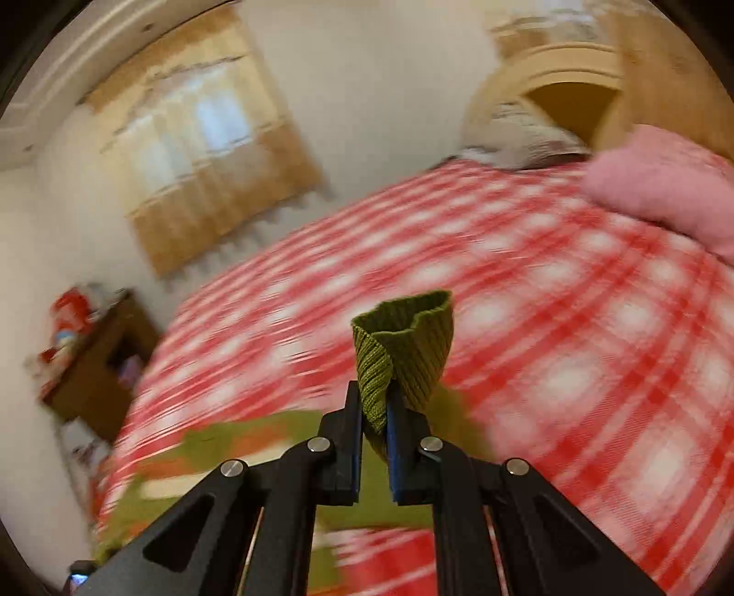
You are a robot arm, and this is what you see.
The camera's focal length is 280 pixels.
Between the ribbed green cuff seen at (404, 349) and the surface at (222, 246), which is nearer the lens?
the ribbed green cuff seen at (404, 349)
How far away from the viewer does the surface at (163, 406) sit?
502mm
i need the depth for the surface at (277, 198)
1730mm
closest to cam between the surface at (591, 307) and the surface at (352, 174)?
the surface at (591, 307)
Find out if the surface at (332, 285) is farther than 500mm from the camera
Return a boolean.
true
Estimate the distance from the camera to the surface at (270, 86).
1346mm
